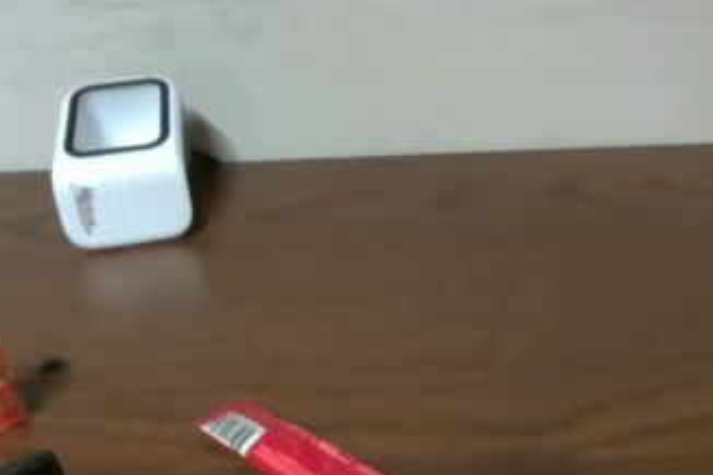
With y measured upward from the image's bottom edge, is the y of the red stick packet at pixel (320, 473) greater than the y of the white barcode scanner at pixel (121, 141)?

No

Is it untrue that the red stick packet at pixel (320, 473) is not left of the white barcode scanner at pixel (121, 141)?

No

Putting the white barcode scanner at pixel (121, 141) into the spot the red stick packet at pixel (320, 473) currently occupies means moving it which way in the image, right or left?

Right

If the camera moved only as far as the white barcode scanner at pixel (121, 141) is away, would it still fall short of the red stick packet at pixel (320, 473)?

No

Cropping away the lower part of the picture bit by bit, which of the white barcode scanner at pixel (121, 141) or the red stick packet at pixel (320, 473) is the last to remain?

The white barcode scanner

